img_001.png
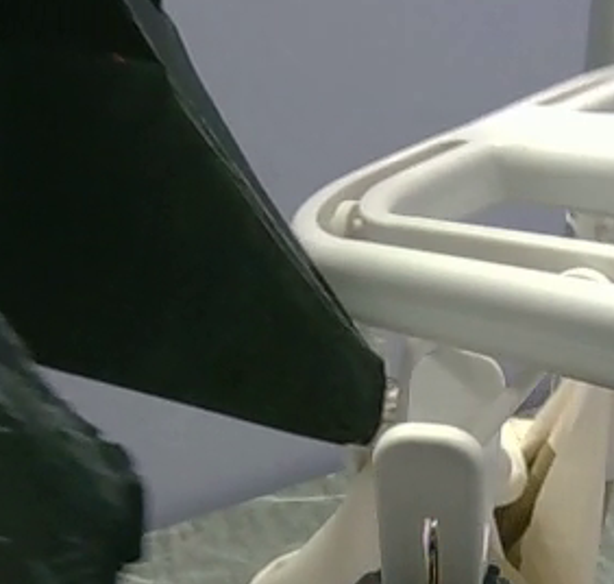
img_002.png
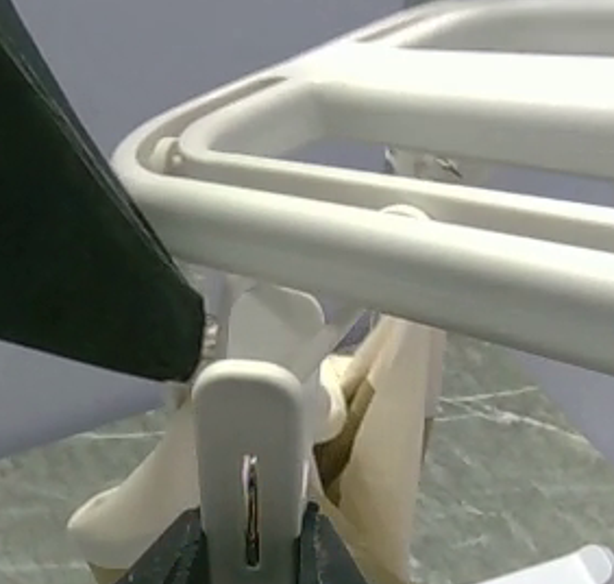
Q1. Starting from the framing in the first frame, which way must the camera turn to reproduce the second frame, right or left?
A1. right

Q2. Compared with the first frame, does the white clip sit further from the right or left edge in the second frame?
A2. right

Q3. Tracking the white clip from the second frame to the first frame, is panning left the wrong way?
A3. yes

